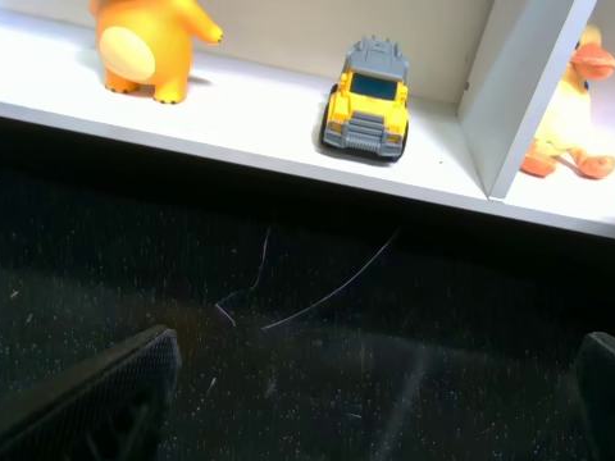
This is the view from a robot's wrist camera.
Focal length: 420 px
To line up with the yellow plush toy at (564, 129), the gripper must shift right.
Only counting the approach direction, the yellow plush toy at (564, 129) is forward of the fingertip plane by 28.6 centimetres.
